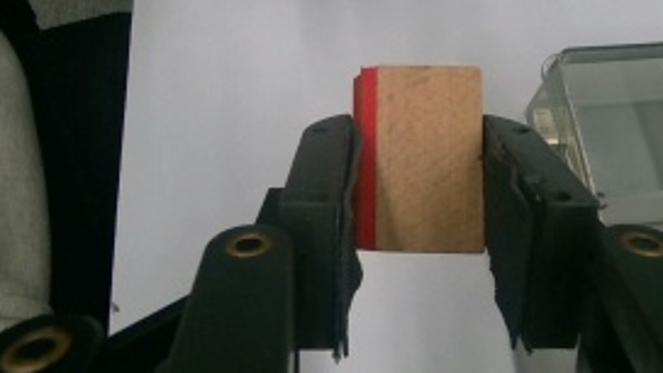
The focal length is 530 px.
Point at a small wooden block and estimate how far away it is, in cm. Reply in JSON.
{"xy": [418, 103], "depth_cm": 8.5}
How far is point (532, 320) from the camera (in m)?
0.07
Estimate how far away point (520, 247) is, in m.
0.07
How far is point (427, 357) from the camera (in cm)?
17.0
